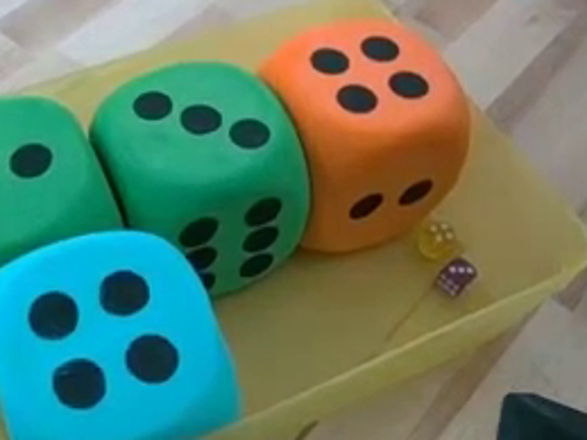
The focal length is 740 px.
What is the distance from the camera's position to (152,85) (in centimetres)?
31.5

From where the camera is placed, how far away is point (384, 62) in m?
0.341

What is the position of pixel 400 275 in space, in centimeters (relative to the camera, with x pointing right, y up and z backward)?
(5.1, -2.8, -37.3)

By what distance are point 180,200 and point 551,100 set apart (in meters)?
0.268

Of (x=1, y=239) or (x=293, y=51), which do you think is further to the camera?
(x=293, y=51)

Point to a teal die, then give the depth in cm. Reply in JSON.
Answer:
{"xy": [100, 352], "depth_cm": 23.1}

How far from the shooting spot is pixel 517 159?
0.349m

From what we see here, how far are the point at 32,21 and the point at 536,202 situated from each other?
30.8cm

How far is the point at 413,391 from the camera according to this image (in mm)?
339

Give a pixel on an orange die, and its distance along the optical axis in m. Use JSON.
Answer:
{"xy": [370, 98], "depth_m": 0.326}

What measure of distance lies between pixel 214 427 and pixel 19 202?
0.365 ft

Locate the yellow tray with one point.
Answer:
(508, 286)

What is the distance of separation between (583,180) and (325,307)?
0.557 feet

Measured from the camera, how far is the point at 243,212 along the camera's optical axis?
0.988 feet

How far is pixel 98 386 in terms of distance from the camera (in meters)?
0.225

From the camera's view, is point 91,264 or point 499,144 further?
point 499,144

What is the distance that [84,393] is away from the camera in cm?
22.4

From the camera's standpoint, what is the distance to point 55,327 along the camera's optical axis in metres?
0.233

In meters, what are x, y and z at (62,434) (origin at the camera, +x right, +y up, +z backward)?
(-0.072, -0.067, -0.218)

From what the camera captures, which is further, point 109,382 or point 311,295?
point 311,295
